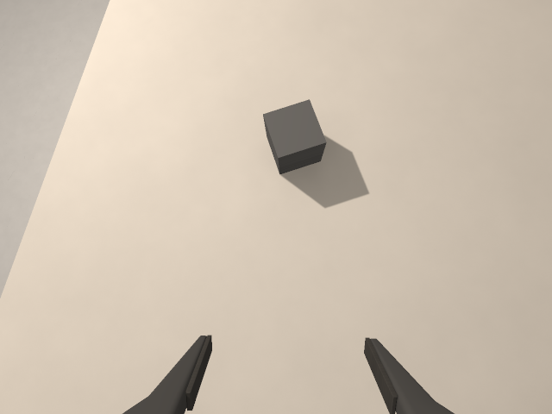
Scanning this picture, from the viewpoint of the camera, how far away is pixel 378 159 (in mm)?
239

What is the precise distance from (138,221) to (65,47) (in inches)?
65.87

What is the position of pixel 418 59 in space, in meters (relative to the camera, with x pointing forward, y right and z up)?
(0.258, 0.135, 0.140)

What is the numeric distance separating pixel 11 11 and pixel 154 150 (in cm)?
198.9

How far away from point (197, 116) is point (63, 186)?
137 millimetres

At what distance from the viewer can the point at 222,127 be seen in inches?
9.93

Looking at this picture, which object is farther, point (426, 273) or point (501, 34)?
point (501, 34)

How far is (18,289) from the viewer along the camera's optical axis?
9.04 inches

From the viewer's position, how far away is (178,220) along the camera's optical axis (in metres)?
0.24

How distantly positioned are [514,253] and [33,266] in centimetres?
40.0

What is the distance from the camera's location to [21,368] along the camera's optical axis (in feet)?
0.71

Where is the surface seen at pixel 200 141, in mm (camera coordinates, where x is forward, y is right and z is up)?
(250, -70, 61)

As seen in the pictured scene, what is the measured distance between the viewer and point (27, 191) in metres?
1.21

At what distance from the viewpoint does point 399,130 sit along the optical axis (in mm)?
244

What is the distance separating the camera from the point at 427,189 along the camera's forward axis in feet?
0.76

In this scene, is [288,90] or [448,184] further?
[288,90]

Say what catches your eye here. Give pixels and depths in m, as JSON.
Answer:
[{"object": "cube", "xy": [294, 136], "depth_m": 0.206}]

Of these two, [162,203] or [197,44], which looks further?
[197,44]
